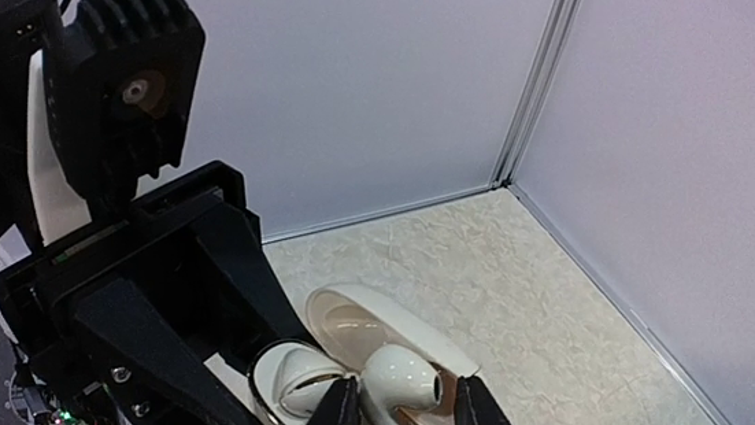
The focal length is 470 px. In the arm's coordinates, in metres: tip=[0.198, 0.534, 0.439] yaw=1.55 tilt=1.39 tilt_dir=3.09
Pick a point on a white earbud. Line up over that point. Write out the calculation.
White earbud: pixel (396, 379)
Spot straight below the gripper: (406, 397)
Gap right in the picture ~ -0.003 m
Gap up in the picture ~ 0.002 m
Picture right, in the arm's axes = (cos(yaw), sin(yaw)) = (cos(1.55), sin(1.55)) = (0.021, 1.000)
Picture up, in the arm's axes = (-sin(yaw), cos(yaw)) = (-1.000, 0.021)
Move = gap right * picture right + gap up * picture up = -0.003 * (0.021, 1.000) + 0.002 * (-1.000, 0.021) = (-0.002, -0.003) m
Goal = tip + move = (0.198, 0.534) + (-0.002, -0.003) = (0.196, 0.531) m
Distance to move = sqrt((-0.002)**2 + (-0.003)**2) = 0.004 m
Lined up to begin with (within 0.02 m)? 0.004 < 0.02, so yes
